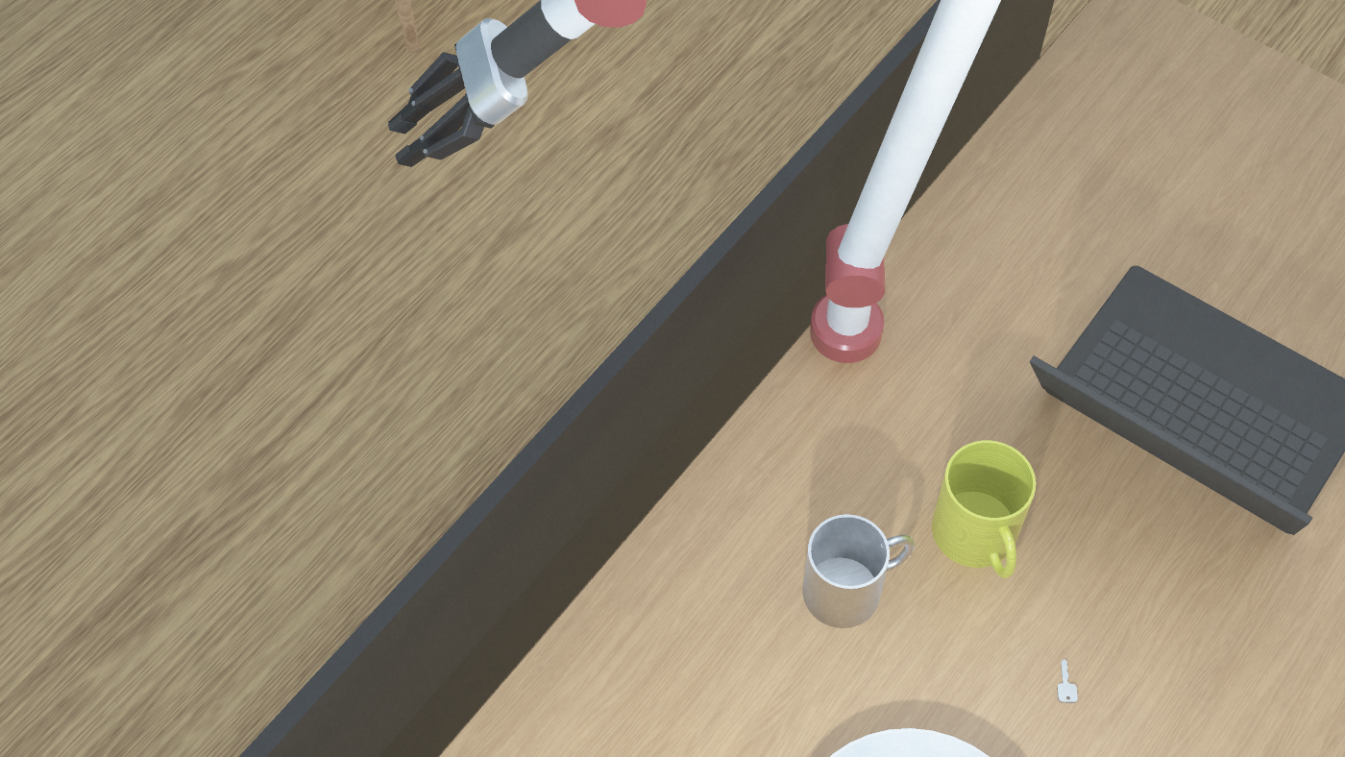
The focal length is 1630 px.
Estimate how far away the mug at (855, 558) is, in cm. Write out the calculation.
Actual size: about 11.8 cm
Edge pixels: (829, 625), (870, 522)
Size in the image = sqrt((870 - 829)^2 + (625 - 522)^2) = 111 px
Depth = focal length * actual size / size in the image = 1630 * 11.8 / 111 = 173.3 cm
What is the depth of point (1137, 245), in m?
1.95
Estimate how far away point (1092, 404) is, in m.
1.69
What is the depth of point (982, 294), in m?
1.91
